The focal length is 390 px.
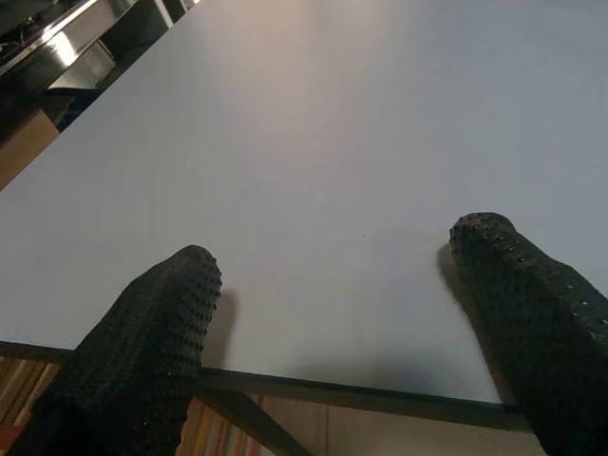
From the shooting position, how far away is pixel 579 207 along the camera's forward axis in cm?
10.9

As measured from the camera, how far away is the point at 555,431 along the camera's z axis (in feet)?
0.207

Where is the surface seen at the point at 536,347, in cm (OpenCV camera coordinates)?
(4.1, 2.1, 6.7)

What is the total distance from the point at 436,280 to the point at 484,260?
0.022m

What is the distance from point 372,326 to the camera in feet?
0.327

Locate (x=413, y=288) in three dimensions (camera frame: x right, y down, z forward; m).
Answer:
(0.029, 0.017, 0.105)

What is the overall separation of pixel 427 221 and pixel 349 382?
0.179 ft

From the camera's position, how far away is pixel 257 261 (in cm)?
12.4

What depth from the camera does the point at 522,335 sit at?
7.1 cm

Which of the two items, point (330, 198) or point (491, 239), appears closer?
point (491, 239)

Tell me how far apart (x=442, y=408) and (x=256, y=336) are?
0.162 ft

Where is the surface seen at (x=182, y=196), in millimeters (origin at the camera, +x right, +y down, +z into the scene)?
(-52, -13, 161)

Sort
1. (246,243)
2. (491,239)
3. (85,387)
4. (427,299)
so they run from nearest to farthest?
(85,387) → (491,239) → (427,299) → (246,243)

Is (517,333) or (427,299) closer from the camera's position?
(517,333)

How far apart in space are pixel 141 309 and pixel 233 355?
0.042 m

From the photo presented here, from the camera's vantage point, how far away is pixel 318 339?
0.101 metres

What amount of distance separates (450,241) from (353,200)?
39 mm

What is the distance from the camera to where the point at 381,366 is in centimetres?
9.2

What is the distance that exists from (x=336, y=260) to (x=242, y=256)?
32 mm

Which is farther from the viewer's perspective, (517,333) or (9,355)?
(9,355)

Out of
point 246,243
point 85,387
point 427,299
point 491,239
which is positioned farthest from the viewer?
point 246,243

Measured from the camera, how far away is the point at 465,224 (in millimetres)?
91

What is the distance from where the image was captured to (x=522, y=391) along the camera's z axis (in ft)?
0.234
